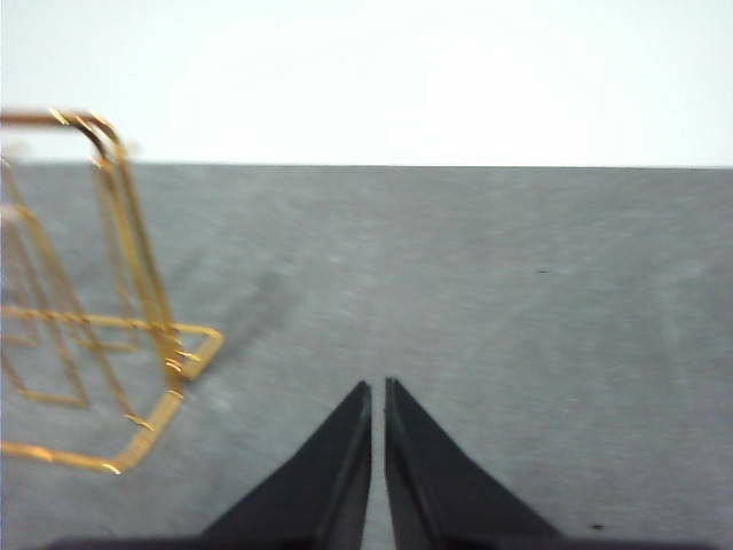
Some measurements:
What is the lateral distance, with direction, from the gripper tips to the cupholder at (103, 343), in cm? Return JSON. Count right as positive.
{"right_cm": -20.2}
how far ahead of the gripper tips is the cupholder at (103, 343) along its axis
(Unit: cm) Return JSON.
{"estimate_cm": 23.7}
